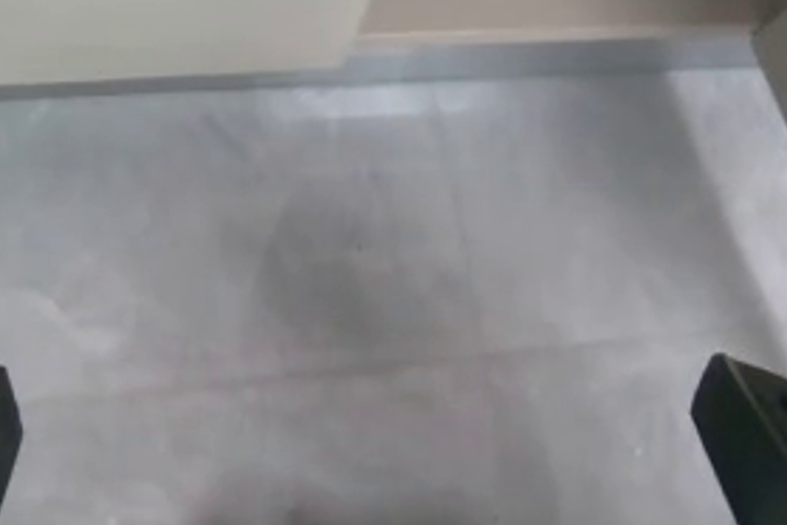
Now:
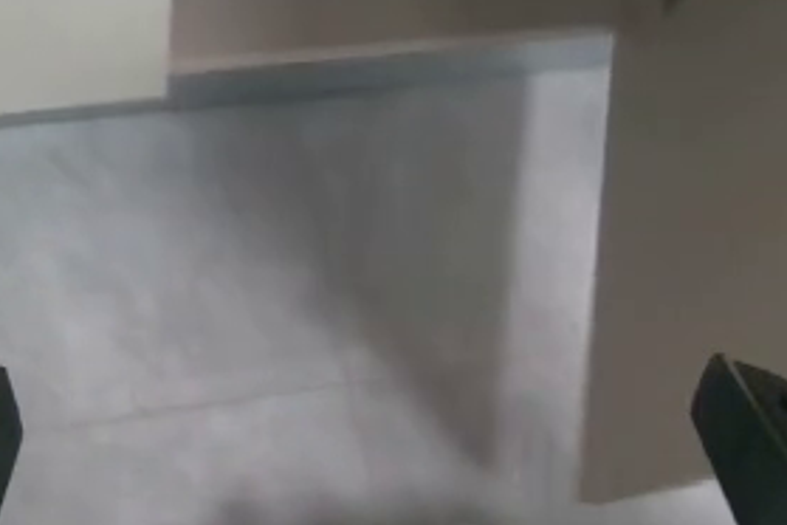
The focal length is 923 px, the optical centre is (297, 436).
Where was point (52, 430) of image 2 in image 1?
[200, 389]
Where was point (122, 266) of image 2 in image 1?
[274, 231]
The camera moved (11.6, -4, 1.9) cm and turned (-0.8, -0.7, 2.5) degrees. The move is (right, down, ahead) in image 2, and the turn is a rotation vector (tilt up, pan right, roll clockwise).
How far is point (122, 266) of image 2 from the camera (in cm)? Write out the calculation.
Match in image 1: (274, 231)
Lens distortion: small
Corrected for the turn = (274, 231) rotated by (0.8, 0.7, -2.5) degrees = (276, 218)
Parallax in x = 276 - 122 = 154 px
Pixels from centre = 276 - 297 = -21 px
Depth = (focal length · move right - pixels from centre · move ahead) / parallax = (923 · 11.6 - (-21) · 1.9) / 154 = (10706.8 - (-39.9)) / 154 = 10746.7 / 154 = 69.8 cm
